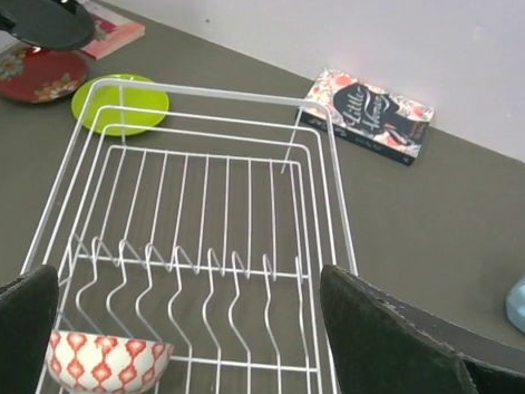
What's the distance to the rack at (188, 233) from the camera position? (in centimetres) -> ~56.1cm.
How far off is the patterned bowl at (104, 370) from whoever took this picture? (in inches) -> ~13.2in.
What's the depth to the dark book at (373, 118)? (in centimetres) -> ~70.7cm.
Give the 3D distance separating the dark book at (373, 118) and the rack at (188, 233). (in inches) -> ~14.8in.
